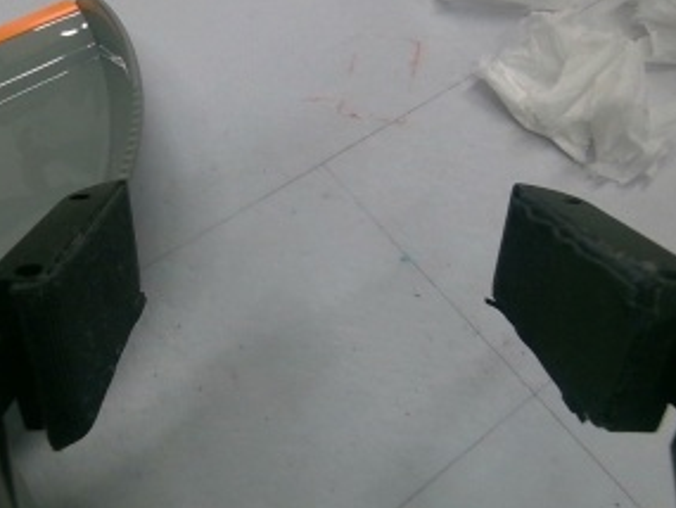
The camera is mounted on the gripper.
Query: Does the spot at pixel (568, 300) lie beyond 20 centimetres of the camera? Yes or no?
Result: no
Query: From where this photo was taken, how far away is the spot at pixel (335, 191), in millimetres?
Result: About 165 millimetres from the camera.
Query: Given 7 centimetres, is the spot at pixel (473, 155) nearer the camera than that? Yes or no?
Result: no
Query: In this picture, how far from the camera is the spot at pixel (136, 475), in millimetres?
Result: 120 millimetres from the camera.
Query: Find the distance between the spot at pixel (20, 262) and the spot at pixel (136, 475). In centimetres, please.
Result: Approximately 7.2 centimetres.
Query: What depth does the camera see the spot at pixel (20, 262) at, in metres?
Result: Roughly 0.072 metres.
